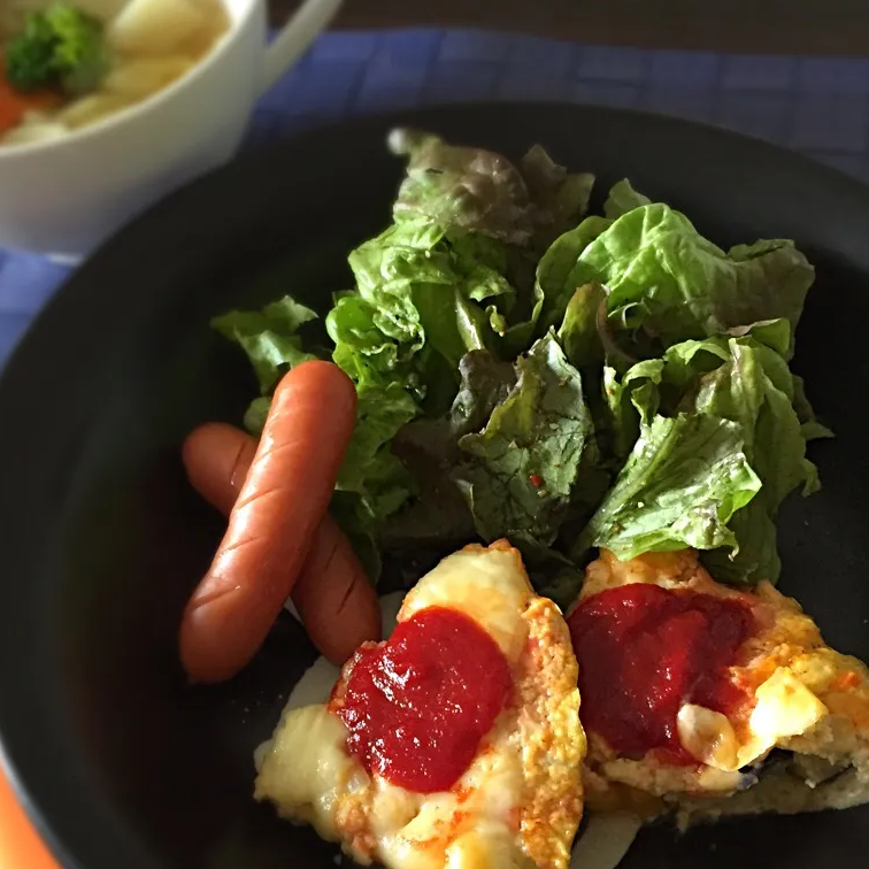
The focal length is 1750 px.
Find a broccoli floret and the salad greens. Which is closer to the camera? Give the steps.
Broccoli floret: at (58, 51), depth ≈ 51.6 cm
Salad greens: at (554, 374), depth ≈ 44.2 cm
Compare the depths: 44.2 < 51.6
Closer to the camera: salad greens
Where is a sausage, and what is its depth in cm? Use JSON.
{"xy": [271, 521], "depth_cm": 42.4}
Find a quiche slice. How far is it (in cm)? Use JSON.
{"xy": [448, 754], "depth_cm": 39.9}
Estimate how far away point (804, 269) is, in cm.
45.1
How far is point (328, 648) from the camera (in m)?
0.435
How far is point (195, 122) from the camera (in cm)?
48.3
